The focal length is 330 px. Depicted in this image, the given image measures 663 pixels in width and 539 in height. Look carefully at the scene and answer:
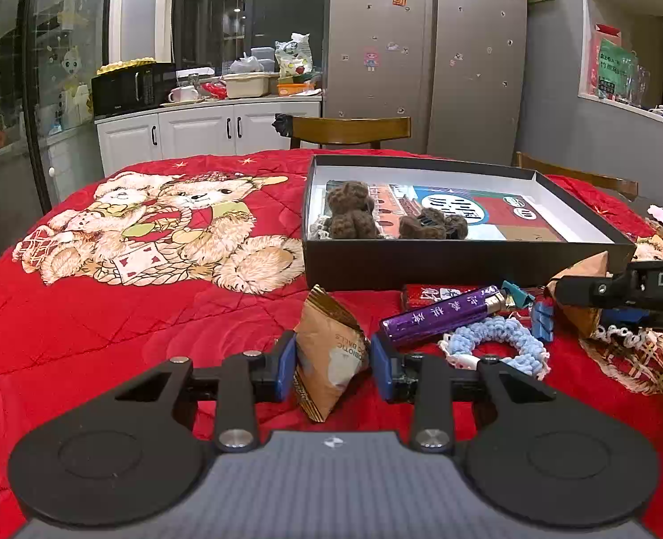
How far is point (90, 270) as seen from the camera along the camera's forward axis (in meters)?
0.248

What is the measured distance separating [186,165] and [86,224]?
229 mm

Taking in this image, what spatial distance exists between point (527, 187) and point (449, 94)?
3.589 ft

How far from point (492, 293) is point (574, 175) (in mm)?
825

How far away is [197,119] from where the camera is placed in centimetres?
158.8

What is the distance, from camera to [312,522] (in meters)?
0.041

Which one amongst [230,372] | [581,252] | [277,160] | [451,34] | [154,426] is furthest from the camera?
[451,34]

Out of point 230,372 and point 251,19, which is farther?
point 251,19

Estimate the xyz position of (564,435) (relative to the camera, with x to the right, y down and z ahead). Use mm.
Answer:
(50, 36, 52)

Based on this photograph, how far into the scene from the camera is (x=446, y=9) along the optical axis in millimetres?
1043

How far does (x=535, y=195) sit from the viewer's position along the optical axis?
0.405 m

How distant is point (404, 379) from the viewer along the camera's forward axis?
3.85 inches

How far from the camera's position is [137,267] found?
0.833ft

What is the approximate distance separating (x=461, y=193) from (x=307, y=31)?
6.463 feet

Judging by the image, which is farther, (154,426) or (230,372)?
(230,372)

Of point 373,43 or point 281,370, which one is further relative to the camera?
point 373,43

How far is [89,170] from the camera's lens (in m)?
1.718

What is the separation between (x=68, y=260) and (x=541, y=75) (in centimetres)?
178.3

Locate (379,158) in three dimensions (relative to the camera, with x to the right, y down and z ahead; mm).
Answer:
(61, -140, 403)

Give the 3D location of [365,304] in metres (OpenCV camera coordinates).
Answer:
(0.023, 0.024, 0.228)

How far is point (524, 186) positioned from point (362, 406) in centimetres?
41.1

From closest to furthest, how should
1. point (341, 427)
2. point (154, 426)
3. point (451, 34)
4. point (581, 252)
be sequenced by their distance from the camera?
point (154, 426)
point (341, 427)
point (581, 252)
point (451, 34)

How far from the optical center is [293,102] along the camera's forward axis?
1592 mm
